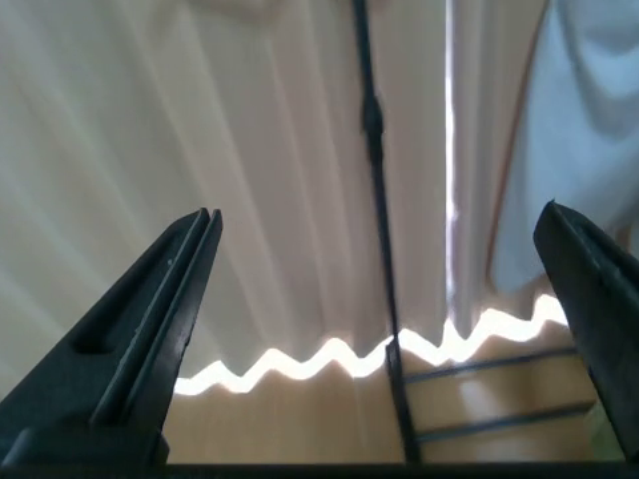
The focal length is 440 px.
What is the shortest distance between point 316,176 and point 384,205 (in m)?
0.235

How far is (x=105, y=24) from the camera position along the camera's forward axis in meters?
0.684

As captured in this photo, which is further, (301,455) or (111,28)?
(301,455)

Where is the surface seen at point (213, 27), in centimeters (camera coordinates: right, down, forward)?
(-16.0, -31.9, 66.5)

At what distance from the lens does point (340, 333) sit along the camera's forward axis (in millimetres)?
1276

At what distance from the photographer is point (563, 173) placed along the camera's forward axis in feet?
2.577

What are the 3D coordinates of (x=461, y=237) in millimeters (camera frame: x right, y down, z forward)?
(317, -4, 980)

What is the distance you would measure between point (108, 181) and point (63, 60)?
225 millimetres

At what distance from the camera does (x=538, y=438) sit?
40.05 inches

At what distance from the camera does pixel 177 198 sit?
91.0 cm

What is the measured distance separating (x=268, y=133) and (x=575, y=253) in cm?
73.8

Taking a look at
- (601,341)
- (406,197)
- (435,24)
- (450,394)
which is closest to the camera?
(601,341)

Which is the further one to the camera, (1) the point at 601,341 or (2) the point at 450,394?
(2) the point at 450,394

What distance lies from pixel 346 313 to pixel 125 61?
77.1 cm

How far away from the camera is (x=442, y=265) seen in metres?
1.038

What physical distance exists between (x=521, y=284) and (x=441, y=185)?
1.096 feet

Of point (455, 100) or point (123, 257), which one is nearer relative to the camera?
point (455, 100)

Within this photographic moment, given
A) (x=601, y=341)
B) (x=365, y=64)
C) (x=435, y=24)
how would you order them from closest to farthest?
1. (x=601, y=341)
2. (x=365, y=64)
3. (x=435, y=24)

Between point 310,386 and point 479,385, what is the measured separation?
1.526 ft

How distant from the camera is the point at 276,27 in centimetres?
70.9

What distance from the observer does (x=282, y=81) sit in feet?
2.537

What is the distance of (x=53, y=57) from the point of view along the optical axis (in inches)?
27.21

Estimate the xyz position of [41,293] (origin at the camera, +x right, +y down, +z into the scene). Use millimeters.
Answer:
(-638, 124, 1033)
